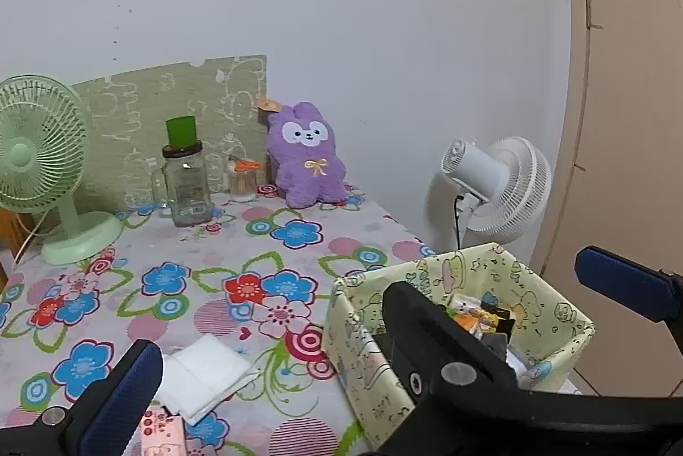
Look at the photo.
Question: Please state which is smaller in reality, the white cloth located at (204, 373) or the purple plush.
A: the white cloth
B: the purple plush
Answer: A: the white cloth

Question: Measured from the camera's view, what's the offset of the white cloth located at (204, 373) from the purple plush located at (301, 138) in left/right, up/down and forward/back?
A: right: 8.6cm / up: 31.5cm / back: 33.9cm
B: left: 8.6cm / up: 31.5cm / back: 33.9cm
C: right: 8.6cm / down: 31.5cm / back: 33.9cm
D: left: 8.6cm / down: 31.5cm / back: 33.9cm
Answer: D: left: 8.6cm / down: 31.5cm / back: 33.9cm

Question: Image-space vertical direction needed to move the white cloth located at (204, 373) onto the green fan: up or down?
A: down
B: up
Answer: B: up

Question: what's the camera-frame offset from the yellow cartoon-print fabric bin located at (552, 332) to the purple plush located at (301, 138) (left/right, up/down, forward/back)?
A: left: 23.9cm / down: 28.1cm / forward: 37.4cm
B: right: 23.9cm / down: 28.1cm / forward: 37.4cm
C: left: 23.9cm / up: 28.1cm / forward: 37.4cm
D: right: 23.9cm / up: 28.1cm / forward: 37.4cm
Answer: C: left: 23.9cm / up: 28.1cm / forward: 37.4cm

Question: Would a person carrying the white cloth located at (204, 373) over to the green fan have to move it toward the right or the left side of the photo?
A: left
B: right
Answer: A: left

Question: Against the green fan, is the purple plush farther from or nearer to the camera? Select farther or closer.
A: closer
B: farther
Answer: B: farther

